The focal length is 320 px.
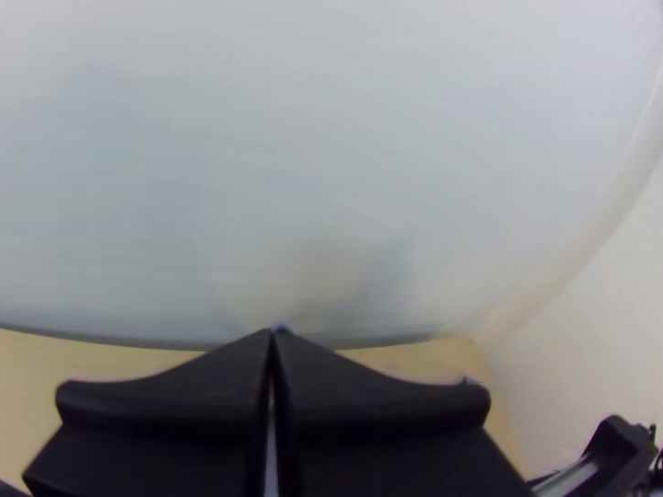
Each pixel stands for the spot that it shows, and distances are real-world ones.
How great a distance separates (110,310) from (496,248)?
651 millimetres

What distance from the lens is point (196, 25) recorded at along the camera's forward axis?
0.157 metres

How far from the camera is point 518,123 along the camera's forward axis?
13.46 inches

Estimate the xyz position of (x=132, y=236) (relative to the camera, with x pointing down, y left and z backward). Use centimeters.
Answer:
(-1.2, 18.2, -25.2)

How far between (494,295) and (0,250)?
988 millimetres

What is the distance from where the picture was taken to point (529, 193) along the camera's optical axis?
0.477 m

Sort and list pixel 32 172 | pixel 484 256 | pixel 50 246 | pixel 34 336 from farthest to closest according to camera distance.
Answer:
pixel 484 256
pixel 34 336
pixel 50 246
pixel 32 172

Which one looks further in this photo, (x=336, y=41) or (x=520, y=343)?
(x=520, y=343)

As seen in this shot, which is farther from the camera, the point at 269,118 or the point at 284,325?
the point at 284,325

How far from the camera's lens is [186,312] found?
358 millimetres

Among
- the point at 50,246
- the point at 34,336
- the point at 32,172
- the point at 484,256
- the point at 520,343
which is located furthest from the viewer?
the point at 520,343

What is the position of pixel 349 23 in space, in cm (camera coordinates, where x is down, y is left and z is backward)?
(-16.7, -2.2, -19.5)

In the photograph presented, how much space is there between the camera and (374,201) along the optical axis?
344mm

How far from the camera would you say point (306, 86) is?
22.3cm

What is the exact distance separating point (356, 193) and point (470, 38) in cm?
20.4

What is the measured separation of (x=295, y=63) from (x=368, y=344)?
562 millimetres

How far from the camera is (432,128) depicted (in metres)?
0.299

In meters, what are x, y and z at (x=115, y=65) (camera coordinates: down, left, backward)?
(-0.126, 0.136, -0.149)

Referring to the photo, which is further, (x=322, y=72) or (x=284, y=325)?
(x=284, y=325)

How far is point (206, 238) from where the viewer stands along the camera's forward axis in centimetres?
29.3

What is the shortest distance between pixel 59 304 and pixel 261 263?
249 millimetres

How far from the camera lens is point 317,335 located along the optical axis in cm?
52.2

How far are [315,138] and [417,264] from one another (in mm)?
288
